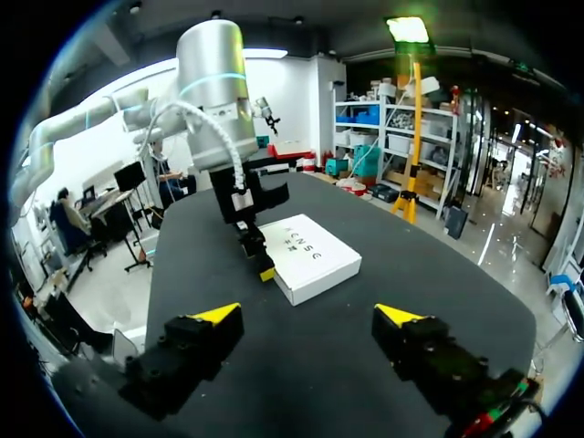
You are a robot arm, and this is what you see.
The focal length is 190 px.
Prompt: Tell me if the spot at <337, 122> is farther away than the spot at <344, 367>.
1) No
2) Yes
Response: 2

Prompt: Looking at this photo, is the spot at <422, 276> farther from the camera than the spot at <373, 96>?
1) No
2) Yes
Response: 1

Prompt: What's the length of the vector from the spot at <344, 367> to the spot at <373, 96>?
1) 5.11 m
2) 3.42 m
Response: 2

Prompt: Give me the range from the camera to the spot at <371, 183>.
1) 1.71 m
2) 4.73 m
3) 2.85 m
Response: 3

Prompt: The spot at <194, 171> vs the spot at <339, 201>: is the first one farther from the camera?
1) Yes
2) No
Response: 1

